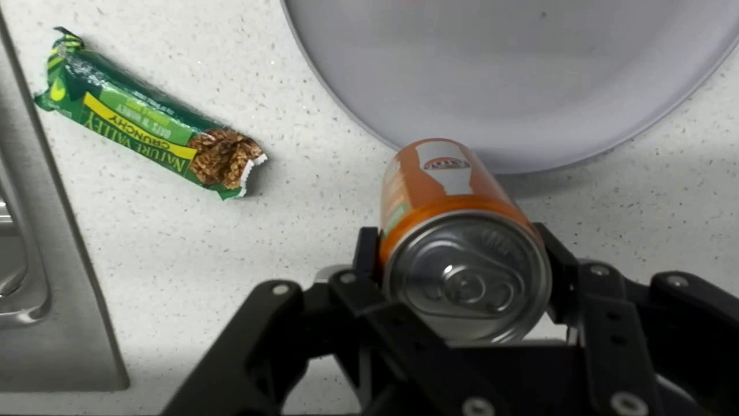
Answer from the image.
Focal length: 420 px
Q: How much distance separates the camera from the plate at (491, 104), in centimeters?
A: 26.0 cm
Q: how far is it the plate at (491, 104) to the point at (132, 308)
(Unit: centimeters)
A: 31.3 cm
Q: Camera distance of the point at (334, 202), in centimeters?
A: 29.5 cm
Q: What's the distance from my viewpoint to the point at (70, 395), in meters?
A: 0.387 m
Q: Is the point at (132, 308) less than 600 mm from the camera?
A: yes
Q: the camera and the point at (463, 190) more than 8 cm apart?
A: yes
